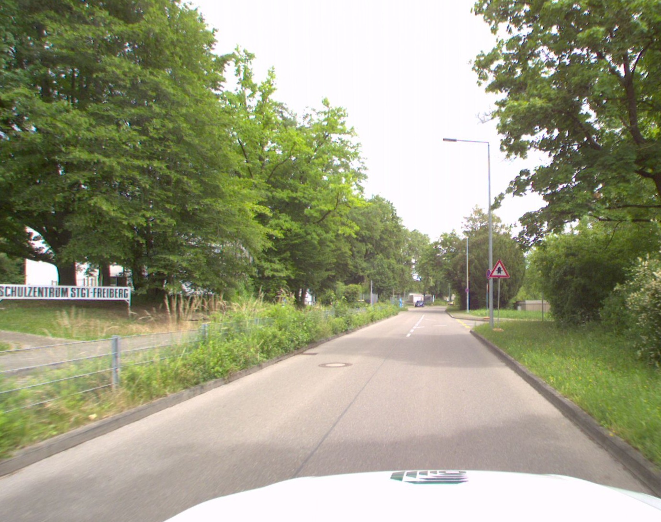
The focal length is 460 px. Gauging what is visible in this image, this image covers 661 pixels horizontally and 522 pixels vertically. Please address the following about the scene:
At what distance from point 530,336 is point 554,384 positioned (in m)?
7.28

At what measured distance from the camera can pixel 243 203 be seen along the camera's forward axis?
22.9 m

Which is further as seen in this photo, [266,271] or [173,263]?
[266,271]

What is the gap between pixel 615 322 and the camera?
1149 centimetres

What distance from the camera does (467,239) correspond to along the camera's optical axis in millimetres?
58447

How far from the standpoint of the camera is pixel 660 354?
766 cm

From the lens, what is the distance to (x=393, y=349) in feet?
44.2

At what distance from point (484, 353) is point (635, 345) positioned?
406 cm

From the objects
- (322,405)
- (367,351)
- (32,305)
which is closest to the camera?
(322,405)

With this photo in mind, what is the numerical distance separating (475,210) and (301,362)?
5218cm

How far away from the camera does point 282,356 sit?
12.0m

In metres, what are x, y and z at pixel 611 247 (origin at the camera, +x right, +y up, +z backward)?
(11.35, 0.63, -17.02)

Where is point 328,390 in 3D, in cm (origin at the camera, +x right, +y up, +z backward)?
(1, -213, -778)

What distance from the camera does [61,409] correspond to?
587 cm

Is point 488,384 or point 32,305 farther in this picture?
point 32,305

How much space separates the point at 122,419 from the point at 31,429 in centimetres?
107

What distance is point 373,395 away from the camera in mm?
7101

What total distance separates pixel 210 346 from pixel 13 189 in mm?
18619

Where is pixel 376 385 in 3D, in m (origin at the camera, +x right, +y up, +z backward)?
(0.83, -2.14, -7.97)

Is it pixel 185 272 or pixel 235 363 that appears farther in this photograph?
pixel 185 272

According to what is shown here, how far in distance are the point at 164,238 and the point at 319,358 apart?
12.0m

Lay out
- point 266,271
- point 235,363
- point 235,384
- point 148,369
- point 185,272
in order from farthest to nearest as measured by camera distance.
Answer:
point 266,271, point 185,272, point 235,363, point 235,384, point 148,369

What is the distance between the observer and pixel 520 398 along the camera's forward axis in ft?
21.3
